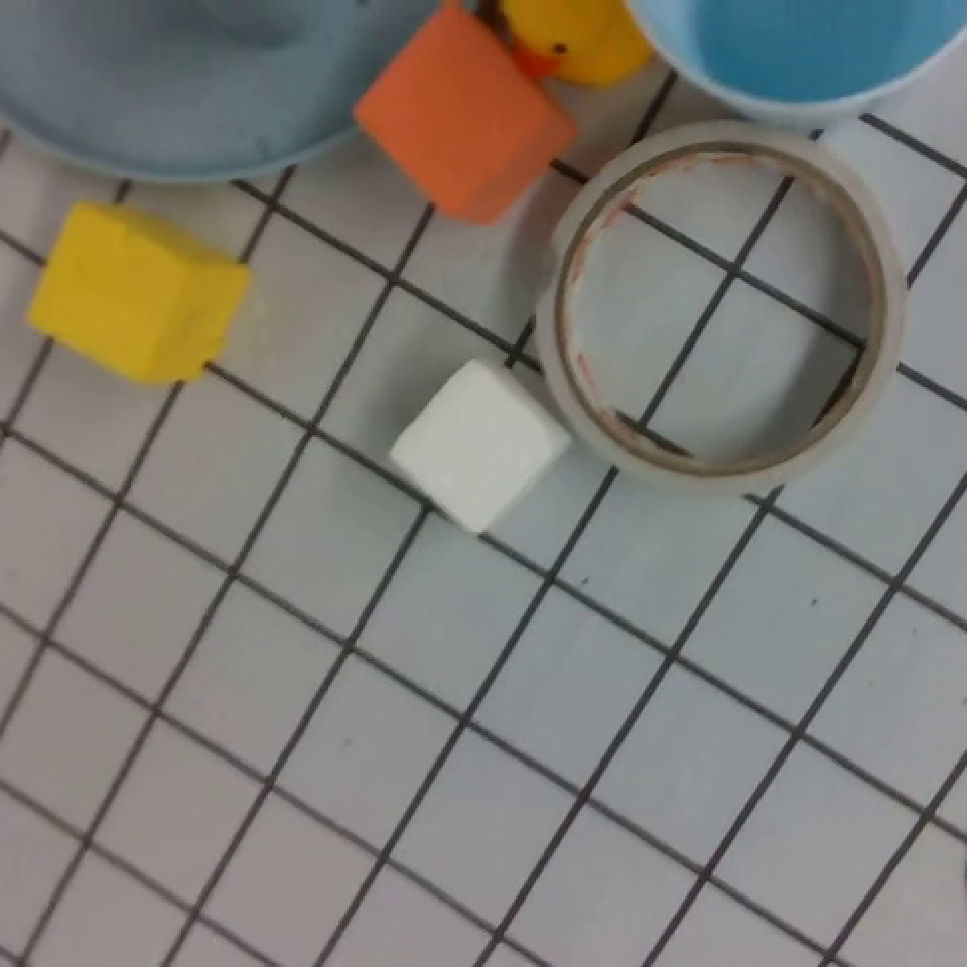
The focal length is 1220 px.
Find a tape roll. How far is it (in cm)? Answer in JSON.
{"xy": [722, 303], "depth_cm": 32.7}
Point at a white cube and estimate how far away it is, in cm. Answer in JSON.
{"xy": [482, 446], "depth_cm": 31.6}
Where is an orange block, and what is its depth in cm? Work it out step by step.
Pixel: (464, 111)
Endpoints: (400, 55), (529, 185)
Span in pixels = sqrt((529 - 400)^2 + (185 - 55)^2) = 183 px
True span: about 4.5 cm
Distance = focal length * true span / span in pixels = 1220 * 4.5 / 183 = 30.0 cm
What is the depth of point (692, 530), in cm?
33.4
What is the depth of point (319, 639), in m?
0.356
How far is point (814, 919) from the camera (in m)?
0.336
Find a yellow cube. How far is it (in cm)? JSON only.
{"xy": [140, 293], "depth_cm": 32.0}
